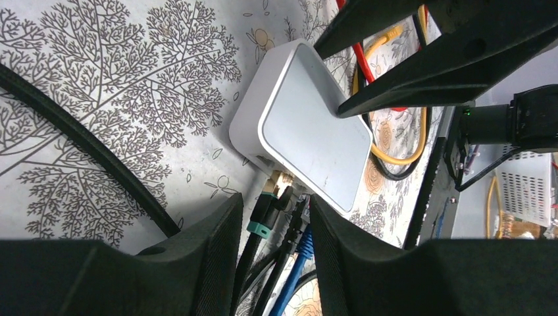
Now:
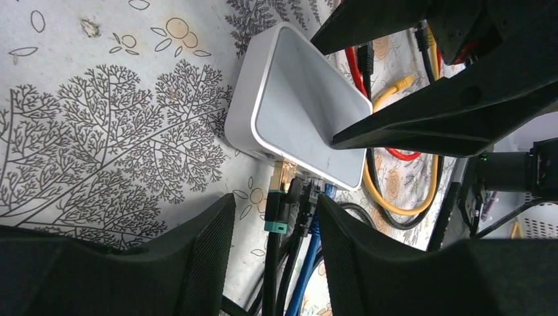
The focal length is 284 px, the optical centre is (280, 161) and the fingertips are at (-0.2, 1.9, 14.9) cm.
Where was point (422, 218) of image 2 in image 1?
[413, 169]
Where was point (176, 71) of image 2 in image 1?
[167, 6]
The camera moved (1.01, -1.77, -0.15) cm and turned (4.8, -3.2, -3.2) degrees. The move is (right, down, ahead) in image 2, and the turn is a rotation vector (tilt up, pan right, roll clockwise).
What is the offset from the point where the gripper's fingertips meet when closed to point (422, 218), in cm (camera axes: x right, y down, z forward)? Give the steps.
Same point in image 1: (413, 169)
Lens distortion: small
With the camera's turn undone = (413, 169) rotated by (-4.8, 3.2, 3.2) degrees = (433, 202)
Parallax in y = 202 - 218 = -16 px
Pixels from centre = 202 - 161 = 41 px
Depth = (focal length × move down - pixels from centre × move ahead) / parallax = (284 × (-1.77) - 41 × (-0.15)) / (-16) = (-502.68 - (-6.15)) / (-16) = -496.53 / (-16) = 31.0 cm
Right of the camera ≈ 15.6 cm
Down from the camera ≈ 6.3 cm
From the fingertips = (right, down, depth) - fingertips = (15.6, 6.3, 31.0) - (-0.2, 1.9, 14.9) = (15.8, 4.4, 16.1) cm
Between the fingers? no
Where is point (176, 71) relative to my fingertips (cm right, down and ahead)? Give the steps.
Same point in image 1: (167, 6)
Lens distortion: small
With the camera's turn undone = (167, 6) rotated by (-4.8, 3.2, 3.2) degrees = (197, 33)
Parallax in y = 33 - 71 = -38 px
Pixels from centre = 33 - 161 = -128 px
Depth = (focal length × move down - pixels from centre × move ahead) / parallax = (284 × (-1.77) - (-128) × (-0.15)) / (-38) = (-502.68 - 19.2) / (-38) = -521.88 / (-38) = 13.7 cm
Right of the camera = (x - centre x) × depth / focal length = (176 - 280) × 13.7 / 284 = -5.0 cm
Down from the camera = (y - centre y) × depth / focal length = (71 - 161) × 13.7 / 284 = -4.3 cm
From the fingertips = (right, down, depth) - fingertips = (-5.0, -4.3, 13.7) - (-0.2, 1.9, 14.9) = (-4.8, -6.2, -1.2) cm
Between the fingers? no
